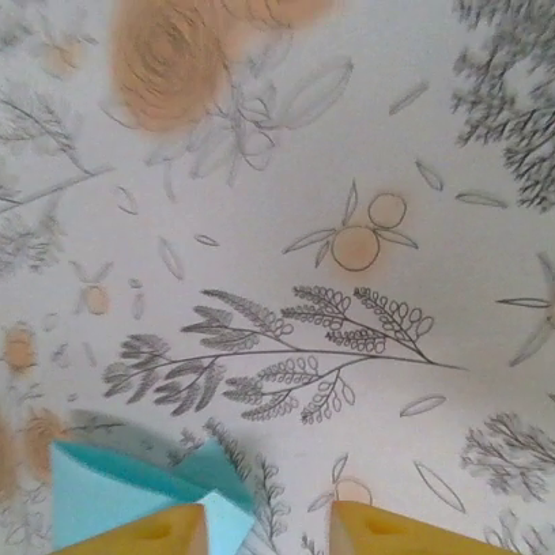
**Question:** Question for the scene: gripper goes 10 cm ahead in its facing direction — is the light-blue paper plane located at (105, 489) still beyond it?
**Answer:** No.

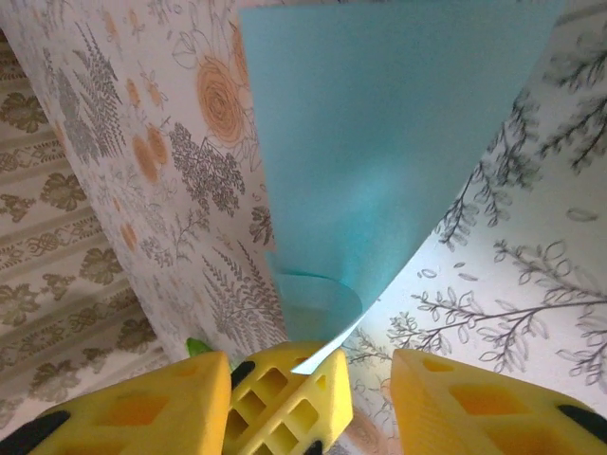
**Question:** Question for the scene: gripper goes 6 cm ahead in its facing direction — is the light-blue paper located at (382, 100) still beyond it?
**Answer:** No.

